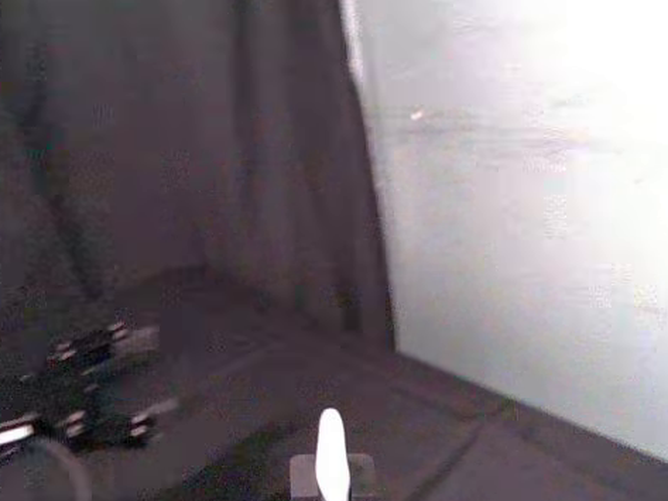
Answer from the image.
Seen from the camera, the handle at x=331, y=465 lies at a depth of 0.145 metres.
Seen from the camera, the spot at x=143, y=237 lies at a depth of 0.859 metres.
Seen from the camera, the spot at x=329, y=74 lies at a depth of 0.849 metres.
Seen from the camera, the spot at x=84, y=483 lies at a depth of 0.462 metres.
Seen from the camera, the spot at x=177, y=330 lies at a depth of 0.700 metres.
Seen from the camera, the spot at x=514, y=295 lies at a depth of 0.827 metres.
